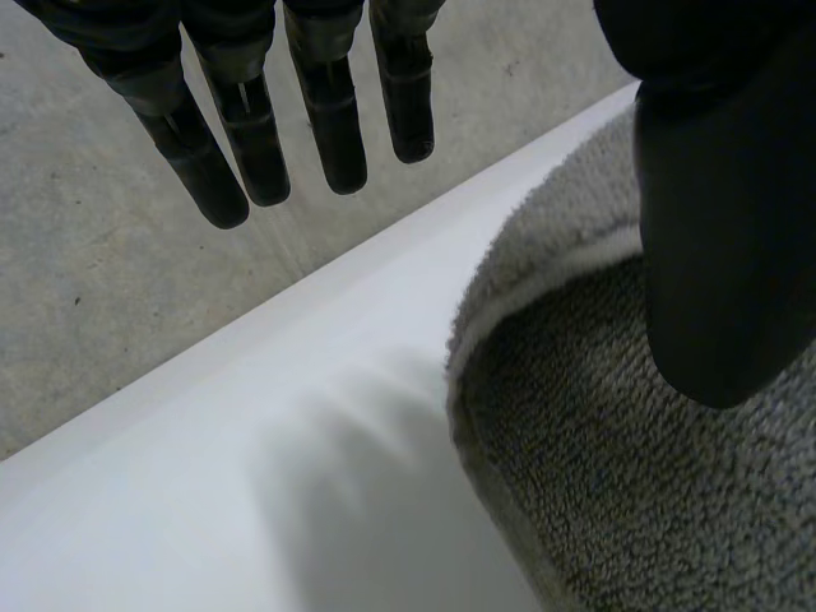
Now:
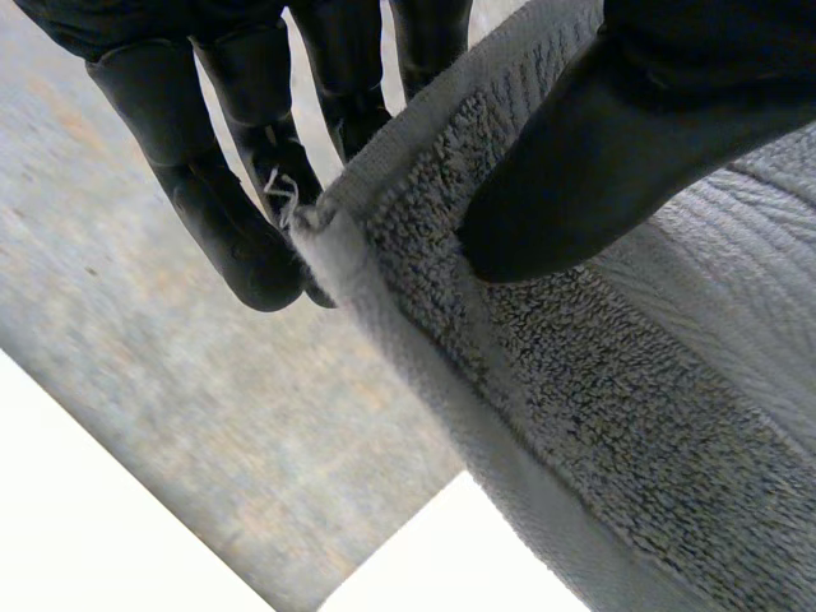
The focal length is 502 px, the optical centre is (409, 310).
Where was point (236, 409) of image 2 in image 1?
out of view
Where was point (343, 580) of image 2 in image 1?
out of view
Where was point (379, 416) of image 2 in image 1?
out of view
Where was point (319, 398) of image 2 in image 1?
out of view
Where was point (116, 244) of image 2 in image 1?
out of view
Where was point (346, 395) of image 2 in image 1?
out of view
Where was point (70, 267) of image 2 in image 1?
out of view
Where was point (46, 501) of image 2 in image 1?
out of view
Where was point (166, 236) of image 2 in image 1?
out of view
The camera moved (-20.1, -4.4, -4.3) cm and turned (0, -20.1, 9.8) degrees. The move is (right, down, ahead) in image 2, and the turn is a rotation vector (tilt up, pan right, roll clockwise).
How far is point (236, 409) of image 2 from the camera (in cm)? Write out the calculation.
Match in image 1: out of view, so can't triangulate
Depth by eye: about 58.4 cm
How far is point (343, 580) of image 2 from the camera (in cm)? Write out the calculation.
Match in image 1: out of view, so can't triangulate
Depth by eye: about 61.6 cm
